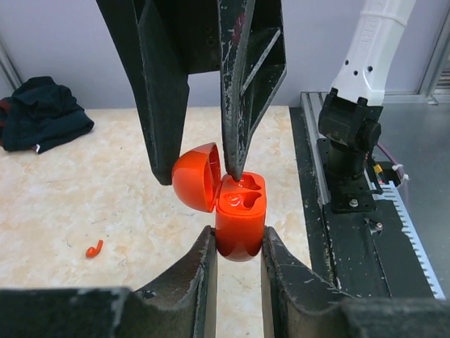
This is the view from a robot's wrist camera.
The z-distance from the camera to the tiny red earbud is 45.7 cm.
The z-distance from the camera to the hinged lid is 11.6 cm.
The z-distance from the camera to the orange charging case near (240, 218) is 11.7 cm.
To be in line with the tiny red earbud, the fingertips should slide 21.3 cm to the left.
To grasp the hinged lid, the jaws have to slide left.
